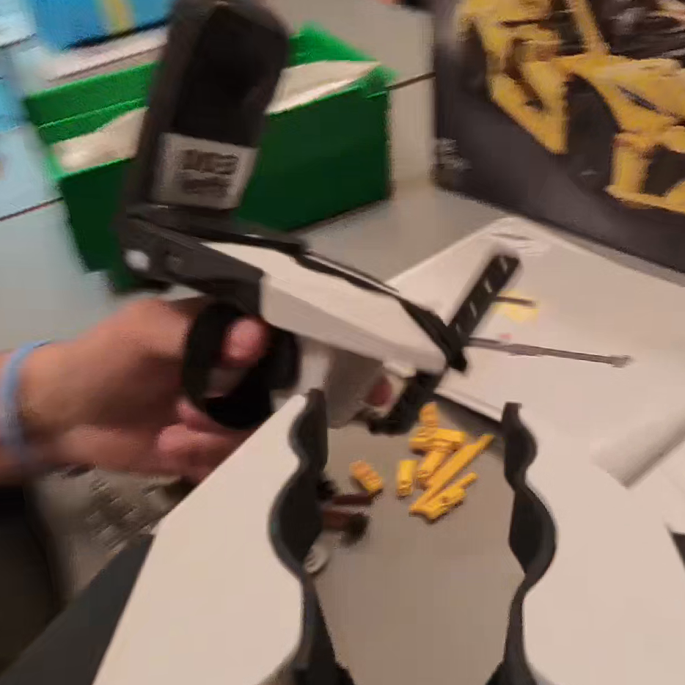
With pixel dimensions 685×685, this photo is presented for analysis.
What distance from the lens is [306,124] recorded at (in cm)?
53.8

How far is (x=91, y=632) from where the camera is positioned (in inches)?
2.96

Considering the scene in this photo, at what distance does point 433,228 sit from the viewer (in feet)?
1.82

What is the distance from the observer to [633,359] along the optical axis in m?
0.36

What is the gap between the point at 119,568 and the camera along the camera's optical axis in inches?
3.39

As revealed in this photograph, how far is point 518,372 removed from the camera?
38.0cm

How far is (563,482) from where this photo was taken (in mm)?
96

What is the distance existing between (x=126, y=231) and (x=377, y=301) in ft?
0.34

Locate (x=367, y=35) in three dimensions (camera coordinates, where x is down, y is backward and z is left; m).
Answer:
(-0.433, -1.000, -0.051)

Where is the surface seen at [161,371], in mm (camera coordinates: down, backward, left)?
(16, -261, 73)

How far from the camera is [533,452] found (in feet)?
0.35

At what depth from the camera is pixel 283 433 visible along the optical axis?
0.12 metres

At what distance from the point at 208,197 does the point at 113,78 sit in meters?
0.44

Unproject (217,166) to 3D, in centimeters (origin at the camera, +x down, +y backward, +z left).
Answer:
(-7.0, -28.9, 5.1)
